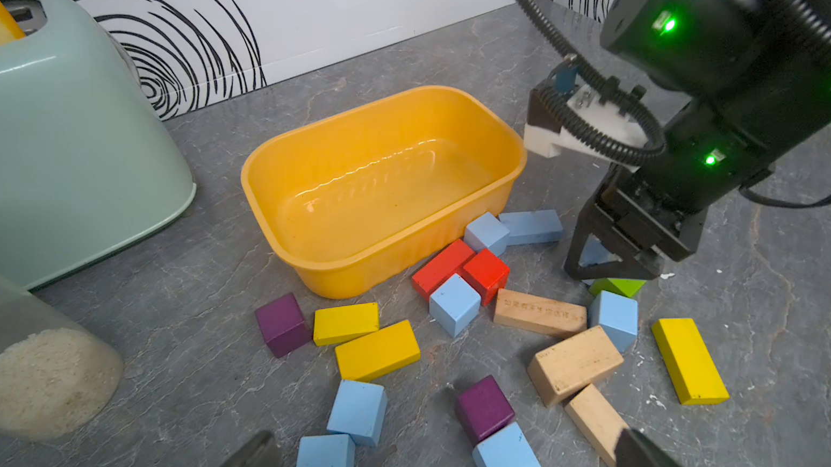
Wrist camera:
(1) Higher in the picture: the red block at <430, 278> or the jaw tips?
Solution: The red block at <430, 278>
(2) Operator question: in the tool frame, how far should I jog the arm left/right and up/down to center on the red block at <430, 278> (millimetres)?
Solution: 14 mm to the left, 87 mm down
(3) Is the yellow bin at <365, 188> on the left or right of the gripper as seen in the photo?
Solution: Left
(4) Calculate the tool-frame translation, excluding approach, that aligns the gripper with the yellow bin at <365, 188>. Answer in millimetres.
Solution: 87 mm to the left, 48 mm down
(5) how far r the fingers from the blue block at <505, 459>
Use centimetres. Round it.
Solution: 15 cm
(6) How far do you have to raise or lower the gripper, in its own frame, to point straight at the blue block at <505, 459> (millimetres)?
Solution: 128 mm down
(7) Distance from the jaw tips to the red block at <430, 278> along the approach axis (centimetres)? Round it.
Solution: 20 cm
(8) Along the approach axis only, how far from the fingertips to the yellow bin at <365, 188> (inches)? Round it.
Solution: 12 in
